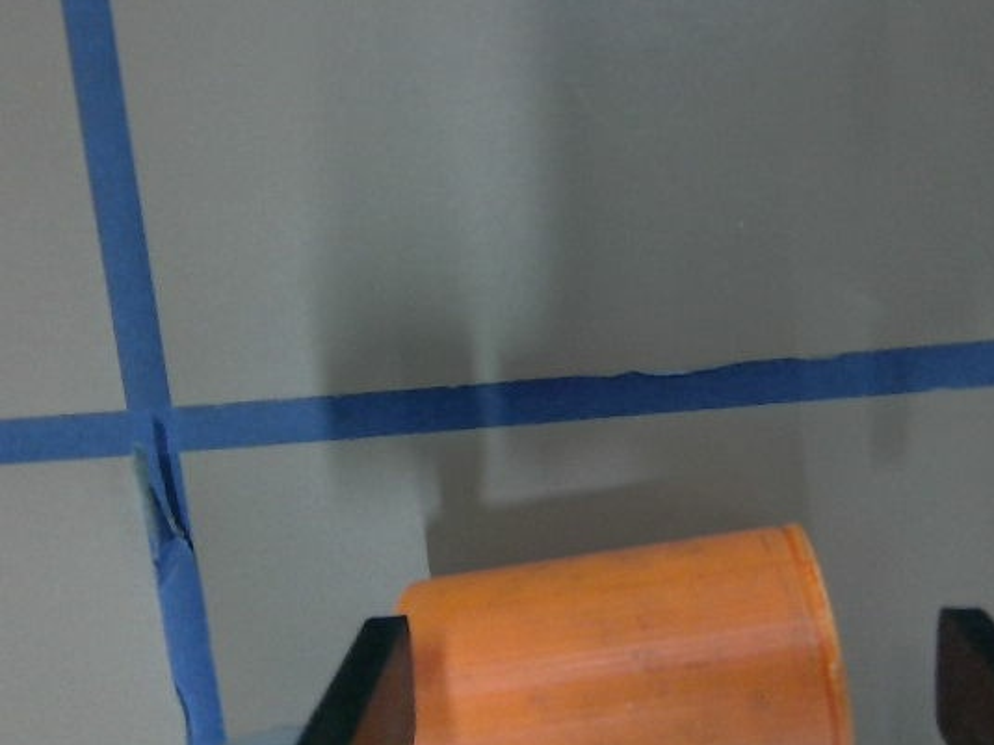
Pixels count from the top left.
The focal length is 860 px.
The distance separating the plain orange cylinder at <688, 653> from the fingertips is 0.006 metres.
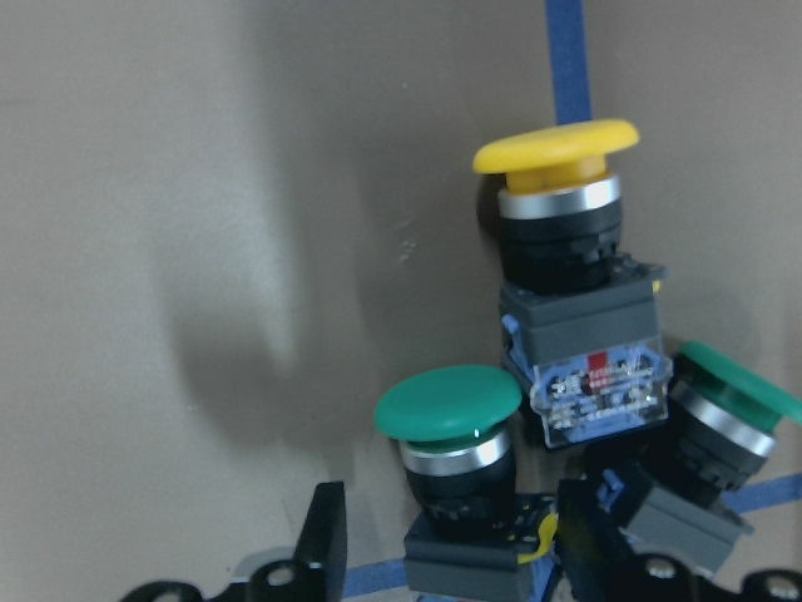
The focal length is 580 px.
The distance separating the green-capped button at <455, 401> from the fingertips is 0.036 metres.
